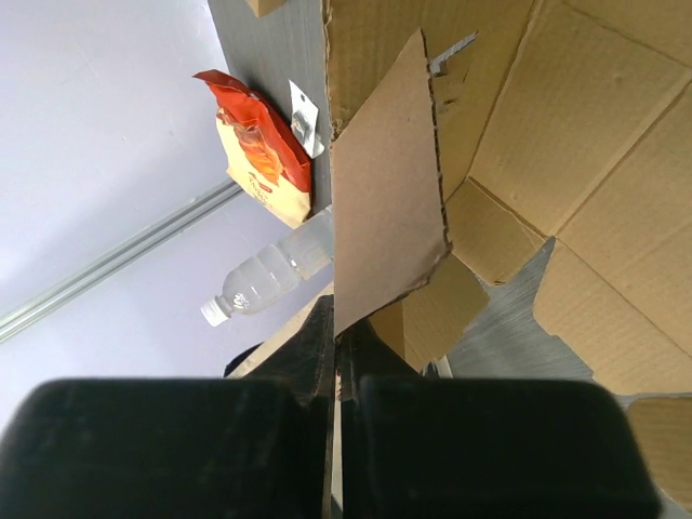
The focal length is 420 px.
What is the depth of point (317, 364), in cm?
8.8
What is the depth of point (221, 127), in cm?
59.0
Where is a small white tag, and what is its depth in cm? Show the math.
Position in the image: (304, 110)
Edges: (300, 88), (310, 157)
Span in pixels = sqrt((310 - 300)^2 + (157 - 88)^2) = 70 px
Actual span ≈ 7.2 cm
Depth = focal length * actual span / span in pixels = 420 * 7.2 / 70 = 43.2 cm
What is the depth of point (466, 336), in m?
0.430
